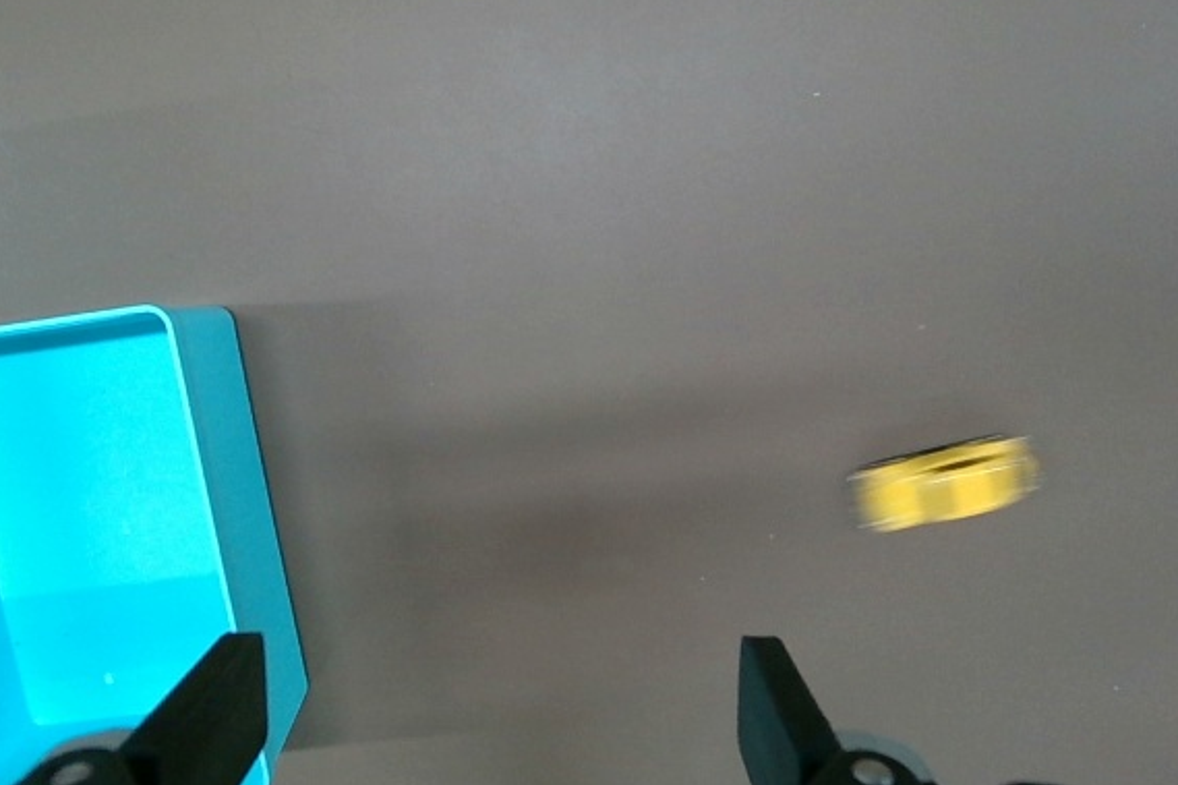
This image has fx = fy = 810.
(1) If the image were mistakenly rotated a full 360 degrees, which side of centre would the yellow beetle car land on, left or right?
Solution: right
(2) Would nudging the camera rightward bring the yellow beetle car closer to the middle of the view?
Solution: yes
